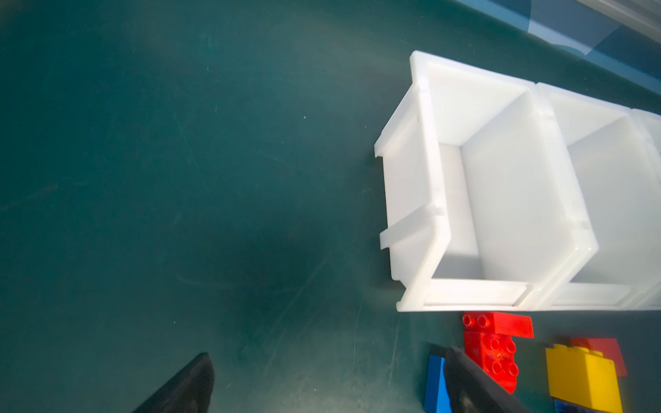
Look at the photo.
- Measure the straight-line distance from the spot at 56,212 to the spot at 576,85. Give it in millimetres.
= 643
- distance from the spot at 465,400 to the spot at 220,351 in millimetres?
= 151
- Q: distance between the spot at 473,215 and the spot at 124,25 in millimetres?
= 377
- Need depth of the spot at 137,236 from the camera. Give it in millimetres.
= 169
